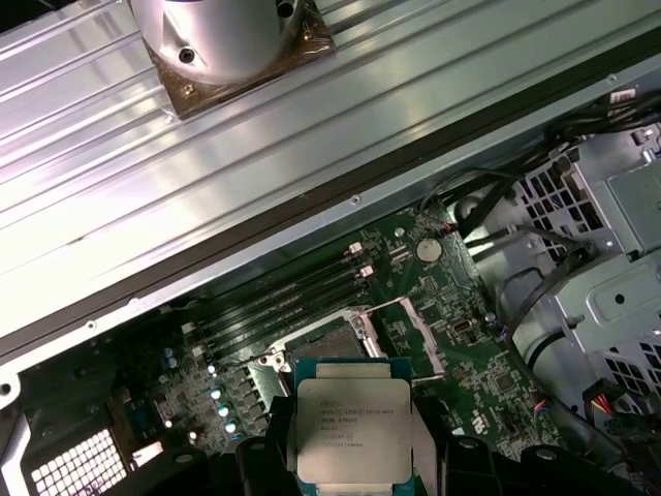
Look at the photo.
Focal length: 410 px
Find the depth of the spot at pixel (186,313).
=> 13.2 inches
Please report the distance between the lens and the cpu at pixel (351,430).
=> 5.9 inches
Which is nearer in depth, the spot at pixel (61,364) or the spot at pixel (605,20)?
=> the spot at pixel (61,364)
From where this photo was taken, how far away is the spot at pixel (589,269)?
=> 10.0 inches
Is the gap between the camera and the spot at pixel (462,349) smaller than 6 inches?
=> no
